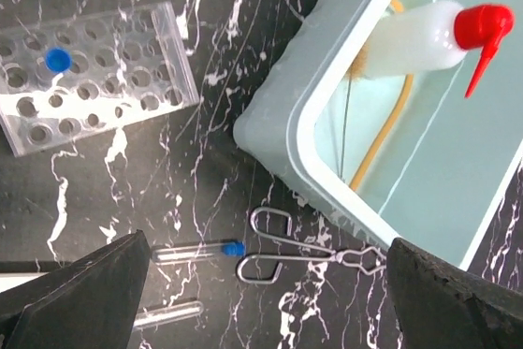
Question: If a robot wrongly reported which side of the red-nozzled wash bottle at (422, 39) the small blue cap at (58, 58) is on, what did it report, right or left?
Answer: right

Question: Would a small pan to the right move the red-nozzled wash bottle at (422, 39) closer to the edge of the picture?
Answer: no

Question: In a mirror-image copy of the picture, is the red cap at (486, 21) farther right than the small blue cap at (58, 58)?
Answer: no

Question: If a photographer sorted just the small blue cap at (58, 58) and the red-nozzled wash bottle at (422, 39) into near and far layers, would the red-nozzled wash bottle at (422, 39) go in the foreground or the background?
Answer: the background

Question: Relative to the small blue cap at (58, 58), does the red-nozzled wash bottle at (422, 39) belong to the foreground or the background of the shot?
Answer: the background

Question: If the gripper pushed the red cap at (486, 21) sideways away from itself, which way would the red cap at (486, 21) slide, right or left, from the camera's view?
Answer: right

